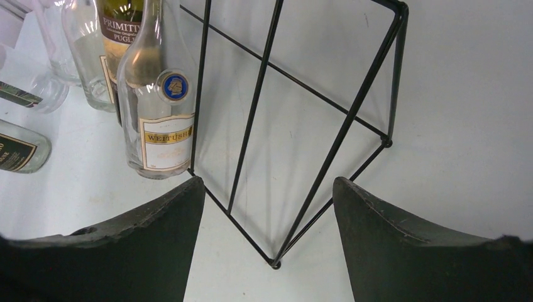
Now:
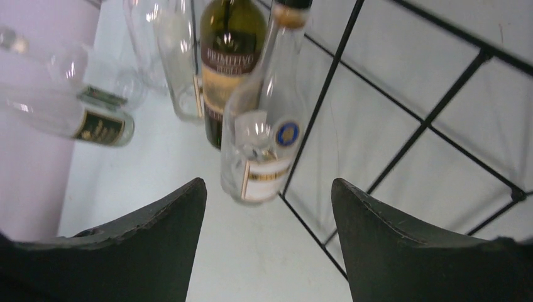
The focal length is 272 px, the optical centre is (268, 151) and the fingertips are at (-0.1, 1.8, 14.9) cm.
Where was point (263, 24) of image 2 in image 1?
out of view
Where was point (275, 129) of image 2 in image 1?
[162, 82]
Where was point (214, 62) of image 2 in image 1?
[110, 29]
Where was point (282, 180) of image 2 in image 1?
[184, 147]
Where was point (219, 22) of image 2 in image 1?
out of view
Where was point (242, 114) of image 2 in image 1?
[132, 70]
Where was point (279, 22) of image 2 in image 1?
out of view
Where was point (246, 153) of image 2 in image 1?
[140, 112]
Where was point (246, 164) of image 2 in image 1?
[141, 124]
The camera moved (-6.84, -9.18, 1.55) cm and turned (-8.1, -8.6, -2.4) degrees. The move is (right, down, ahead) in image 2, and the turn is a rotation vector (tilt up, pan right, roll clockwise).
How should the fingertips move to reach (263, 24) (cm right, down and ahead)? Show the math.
Match in image 1: out of view, so can't triangulate
Estimated depth ~ 28.1 cm
Right of the camera = (x - centre x) * depth / focal length = (263 - 268) * 28.1 / 272 = -0.5 cm
Down from the camera = (y - centre y) * depth / focal length = (24 - 151) * 28.1 / 272 = -13.1 cm
Offset = (right, down, depth) - fingertips = (-0.5, -13.1, 28.1) - (-0.1, 1.8, 14.9) = (-0.4, -14.9, 13.2) cm
Between the fingers? no
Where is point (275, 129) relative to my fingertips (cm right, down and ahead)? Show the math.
Match in image 1: (162, 82)
Lens distortion: small
With the camera's turn undone = (162, 82) rotated by (8.1, 8.6, 2.4) degrees = (207, 40)
Disparity in y = 40 - 129 = -89 px
Pixels from centre = 40 - 151 = -111 px
Depth = (focal length * move down - pixels from centre * move ahead) / disparity = (272 * (-9.18) - (-111) * 1.55) / (-89) = (-2496.96 - (-172.05)) / (-89) = -2324.91 / (-89) = 26.1 cm
Right of the camera = (x - centre x) * depth / focal length = (275 - 268) * 26.1 / 272 = 0.7 cm
Down from the camera = (y - centre y) * depth / focal length = (129 - 151) * 26.1 / 272 = -2.1 cm
Offset = (right, down, depth) - fingertips = (0.7, -2.1, 26.1) - (-0.1, 1.8, 14.9) = (0.8, -3.9, 11.2) cm
Between the fingers? no
